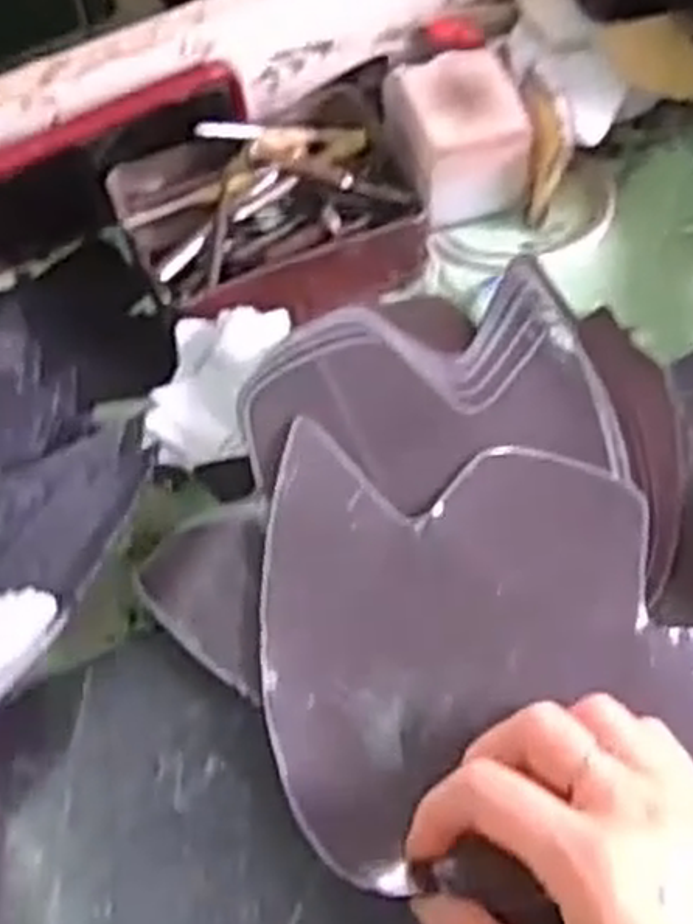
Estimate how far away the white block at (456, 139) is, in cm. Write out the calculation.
Edges: (436, 55), (490, 216)
True size ≈ 7.8 cm
Size in the image = √((490 - 436)² + (216 - 55)²) = 170 px
Focal length ≈ 1210 px
Depth = focal length × true size / size in the image = 1210 × 7.8 / 170 = 55.5 cm
